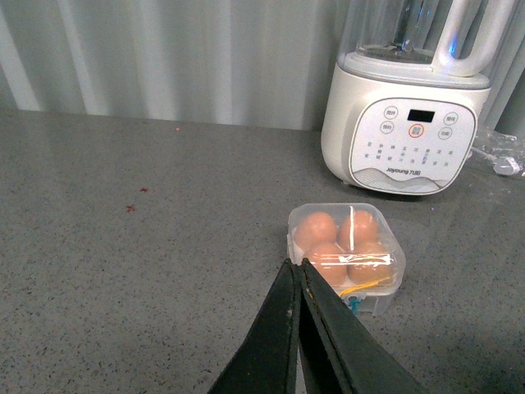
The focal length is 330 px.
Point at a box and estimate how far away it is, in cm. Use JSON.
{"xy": [347, 240], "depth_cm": 31.2}
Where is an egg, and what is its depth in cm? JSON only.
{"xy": [317, 227], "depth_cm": 32.3}
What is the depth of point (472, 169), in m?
0.611
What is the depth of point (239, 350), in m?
0.064
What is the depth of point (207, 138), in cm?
65.9
